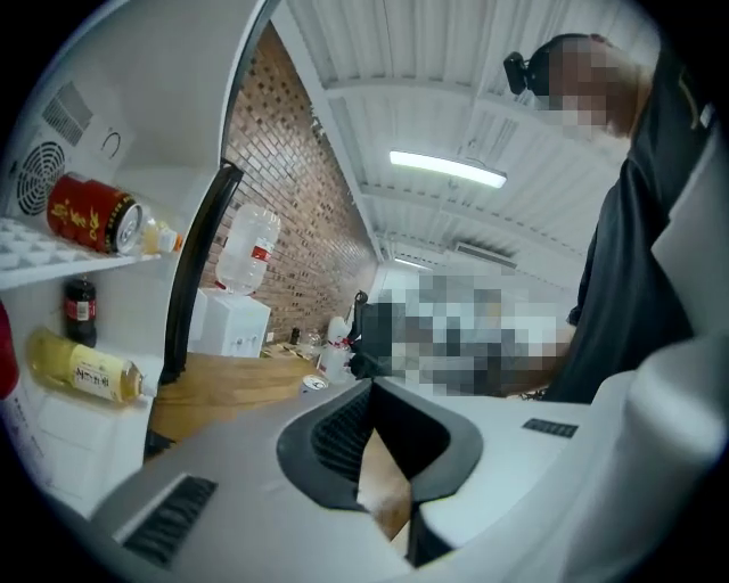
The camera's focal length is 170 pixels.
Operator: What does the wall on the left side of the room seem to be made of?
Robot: It looks like it is made of brick, or covered to look like brick.
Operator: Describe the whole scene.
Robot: A gripper with black-lined jaws is in front of an open white fridge-like compartment with drinks on its shelves. Beyond it are a wooden surface and a large clear water bottle on a white unit. A person in dark clothes stands on the right, under a white ceiling with a bright strip light.
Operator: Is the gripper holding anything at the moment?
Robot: No, nothing visible.
Operator: From the camera, how far is pixel column 477, row 159? Give it in mm.
Robot: 1477
Operator: Find out if the can at pixel column 314, row 385 is farther than 100 millimetres from the camera
Yes or no?
Robot: Yes.
Operator: What's farther from the viewpoint: pixel column 239, row 195 or pixel column 369, row 366?
Robot: pixel column 369, row 366
